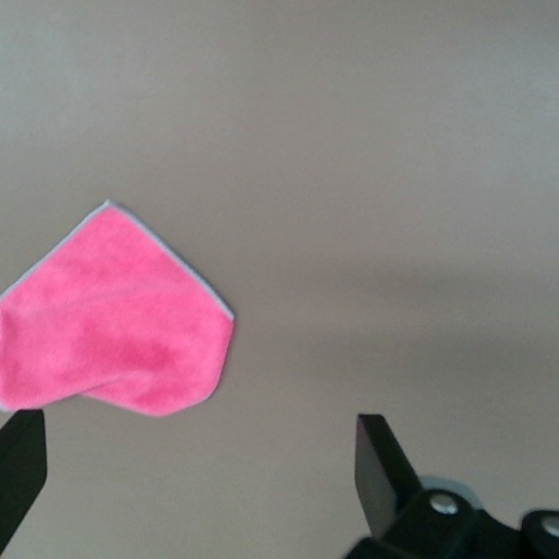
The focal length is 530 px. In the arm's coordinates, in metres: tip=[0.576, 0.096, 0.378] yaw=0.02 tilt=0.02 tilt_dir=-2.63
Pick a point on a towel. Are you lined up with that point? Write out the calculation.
Towel: at (114, 322)
Spot straight below the gripper: (232, 244)
Gap right in the picture ≈ -0.123 m
Gap up in the picture ≈ -0.079 m
Picture right, in the arm's axes = (cos(yaw), sin(yaw)) = (cos(0.02), sin(0.02)) = (1.000, 0.020)
Picture up, in the arm's axes = (-sin(yaw), cos(yaw)) = (-0.020, 1.000)
Move = gap right · picture right + gap up · picture up = -0.123 · (1.000, 0.020) + (-0.079) · (-0.020, 1.000) = (-0.121, -0.081) m
New position = tip + move = (0.576, 0.096) + (-0.121, -0.081) = (0.455, 0.015) m
Length of the move = √((-0.121)² + (-0.081)²) = 0.146 m
Lined up (within 0.02 m)? 0.146 ≥ 0.02, so no
